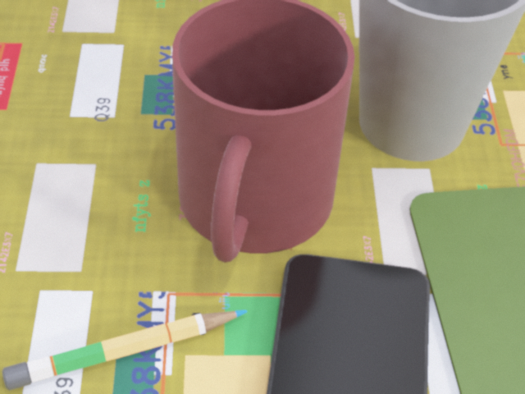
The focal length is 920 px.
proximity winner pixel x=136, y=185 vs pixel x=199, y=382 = Pixel x=199, y=382
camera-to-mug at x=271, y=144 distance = 41.0 centimeters
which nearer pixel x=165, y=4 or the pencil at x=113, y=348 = The pencil at x=113, y=348
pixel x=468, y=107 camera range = 48.8 centimeters
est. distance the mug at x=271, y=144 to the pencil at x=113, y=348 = 11.8 centimeters
